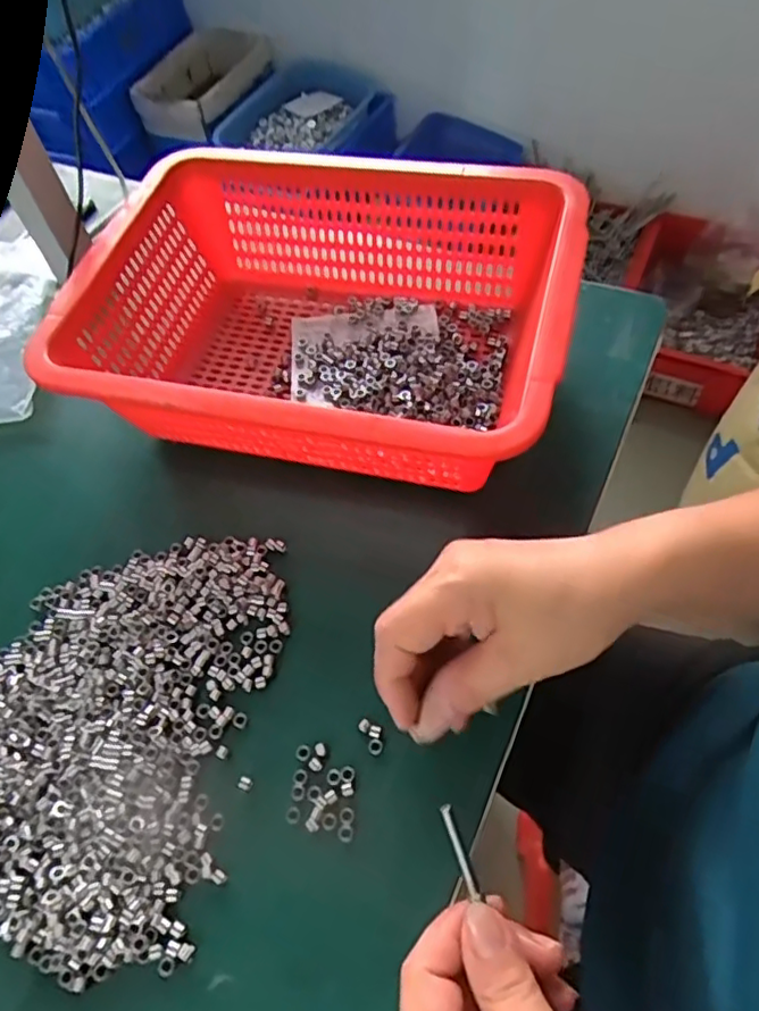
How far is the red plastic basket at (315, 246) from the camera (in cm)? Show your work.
Edge pixels: (79, 260), (570, 348)
Physical size ~ 32.6 cm
Size in pixels = sqrt((570 - 79)**2 + (348 - 260)**2) = 499 px
Focal length ~ 680 px
Depth = focal length * physical size / size in pixels = 680 * 32.6 / 499 = 44.4 cm
